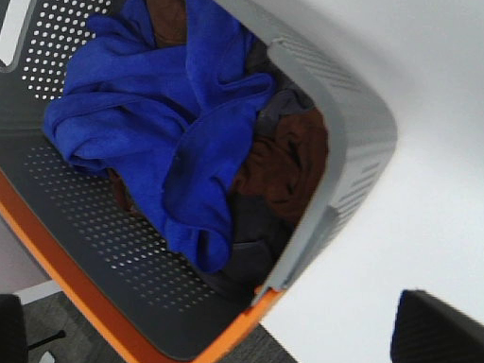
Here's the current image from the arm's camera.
lateral offset of the royal-blue towel seen at (173,120) from the gripper fingers? Use a full sentence. Answer: The left/right gap between the gripper fingers and the royal-blue towel seen at (173,120) measures 3.0 centimetres left.
aim check on the brown cloth seen at (286,163), tolerance 5 centimetres Answer: No.
How far off is the brown cloth seen at (286,163) from whoever took this picture? Use a full sentence. Answer: The z-distance from the camera to the brown cloth seen at (286,163) is 42.9 centimetres.
Give the lateral move that would center the gripper on the grey perforated basket seen at (88,243). Use a full sentence. Answer: Taken left-right from the claw, the grey perforated basket seen at (88,243) is located 11.3 centimetres left.
